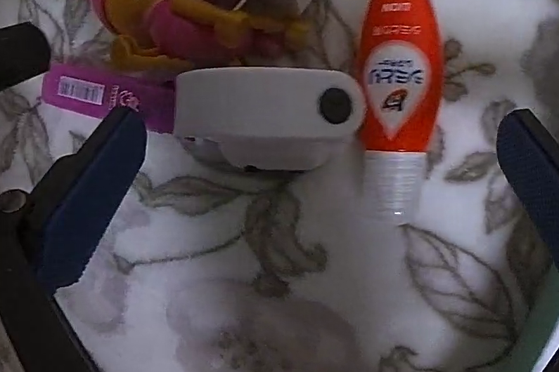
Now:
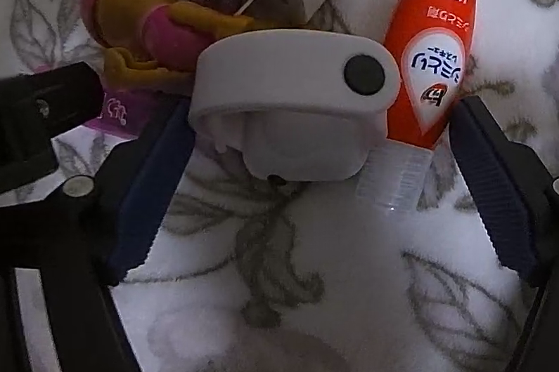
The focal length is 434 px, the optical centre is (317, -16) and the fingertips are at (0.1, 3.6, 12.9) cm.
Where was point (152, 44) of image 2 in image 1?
[156, 34]
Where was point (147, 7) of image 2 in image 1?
out of view
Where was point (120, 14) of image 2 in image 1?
[128, 5]
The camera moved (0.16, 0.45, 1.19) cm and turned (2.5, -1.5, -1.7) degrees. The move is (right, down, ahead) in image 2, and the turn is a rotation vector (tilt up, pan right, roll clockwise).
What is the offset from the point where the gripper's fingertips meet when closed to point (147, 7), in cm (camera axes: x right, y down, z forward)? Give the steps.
In image 1: out of view, so can't triangulate
Depth ≈ 12.8 cm
Right of the camera ≈ -5.3 cm
Down from the camera ≈ 0.7 cm
From the fingertips = (right, down, depth) - fingertips = (-5.3, 0.7, 12.8) - (0.1, 3.6, 12.9) = (-5.4, -2.9, -0.1) cm
Between the fingers? no
